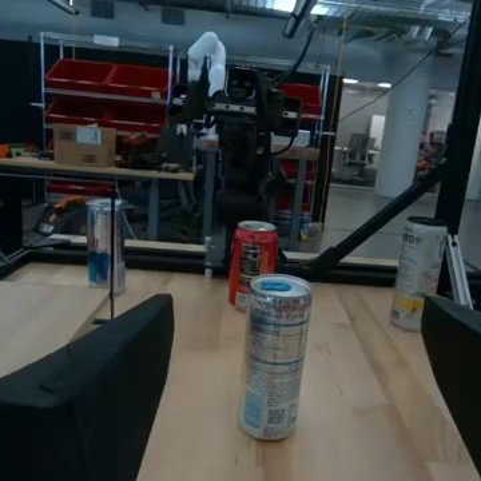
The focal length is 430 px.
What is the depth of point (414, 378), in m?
0.50
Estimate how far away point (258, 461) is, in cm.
35.2
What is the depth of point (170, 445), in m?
0.36
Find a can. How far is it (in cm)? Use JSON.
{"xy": [277, 354], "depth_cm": 34.9}
